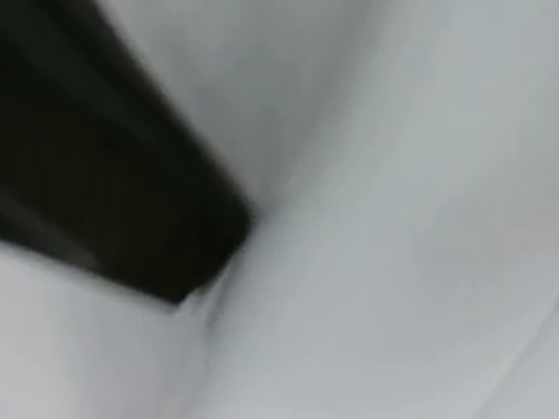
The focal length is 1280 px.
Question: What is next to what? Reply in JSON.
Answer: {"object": "dark blunt-ended object", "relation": "next to", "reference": "pale surface"}

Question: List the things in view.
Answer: dark blunt object, whitish surface

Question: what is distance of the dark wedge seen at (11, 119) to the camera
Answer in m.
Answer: ~0.206 m

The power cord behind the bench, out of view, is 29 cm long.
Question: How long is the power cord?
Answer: The power cord is 29 cm long.

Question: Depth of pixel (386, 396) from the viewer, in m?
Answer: ~0.192 m

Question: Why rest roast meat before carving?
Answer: to keep its juices in

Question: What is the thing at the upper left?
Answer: It is a blurry, nearly black, blunt-ended object, possibly a gripper finger.

